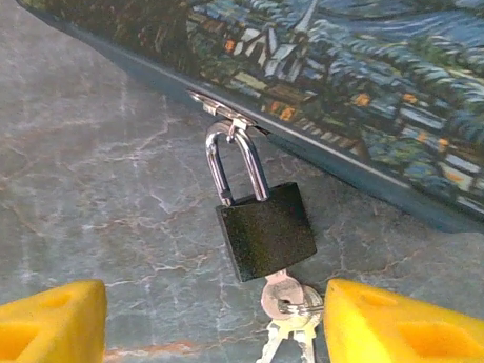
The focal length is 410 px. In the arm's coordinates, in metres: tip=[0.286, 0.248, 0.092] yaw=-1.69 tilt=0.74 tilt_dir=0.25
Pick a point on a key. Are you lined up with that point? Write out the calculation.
Key: at (281, 287)
Spot straight below the gripper: (266, 278)
Gap right in the image ≈ 0.004 m
Gap up in the image ≈ -0.005 m
Image right, in the arm's axes = (cos(yaw), sin(yaw)) = (cos(-1.69), sin(-1.69)) = (-0.119, -0.993)
Image up, in the arm's axes = (-sin(yaw), cos(yaw)) = (0.993, -0.119)
Move = gap right · image right + gap up · image up = 0.004 · (-0.119, -0.993) + (-0.005) · (0.993, -0.119) = (-0.005, -0.003) m
Target = tip + move = (0.286, 0.248) + (-0.005, -0.003) = (0.281, 0.245) m
Length of the move = √((-0.005)² + (-0.003)²) = 0.006 m
Lined up (within 0.02 m)? 0.006 < 0.02, so yes
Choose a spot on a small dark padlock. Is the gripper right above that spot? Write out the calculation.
Small dark padlock: at (265, 224)
Spot straight below the gripper: (266, 278)
Gap right in the image ≈ 0.001 m
Gap up in the image ≈ 0.019 m
Image right, in the arm's axes = (cos(yaw), sin(yaw)) = (cos(-1.69), sin(-1.69)) = (-0.119, -0.993)
Image up, in the arm's axes = (-sin(yaw), cos(yaw)) = (0.993, -0.119)
Move = gap right · image right + gap up · image up = 0.001 · (-0.119, -0.993) + 0.019 · (0.993, -0.119) = (0.019, -0.003) m
Target = tip + move = (0.286, 0.248) + (0.019, -0.003) = (0.305, 0.245) m
Length of the move = √(0.019² + (-0.003)²) = 0.019 m
Lined up (within 0.02 m)? 0.019 < 0.02, so yes
